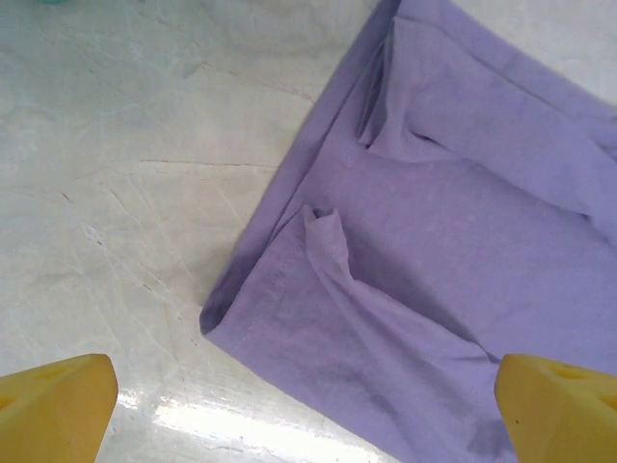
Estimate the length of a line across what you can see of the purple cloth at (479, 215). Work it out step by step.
True span ≈ 25.5 cm
Edge pixels: (352, 430), (561, 78)
Apparent span = √((561 − 352)² + (430 − 78)²) = 409 px
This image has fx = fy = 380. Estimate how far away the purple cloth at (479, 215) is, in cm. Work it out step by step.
Distance from the camera = focal length × true span / apparent span = 380 × 25.5 / 409 = 23.7 cm
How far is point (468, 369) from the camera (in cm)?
24.0
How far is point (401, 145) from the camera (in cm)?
20.3
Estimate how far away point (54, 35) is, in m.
0.18
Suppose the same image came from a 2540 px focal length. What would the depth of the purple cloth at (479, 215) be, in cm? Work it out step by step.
Distance from the camera = focal length × true span / apparent span = 2540 × 25.5 / 409 = 158.4 cm
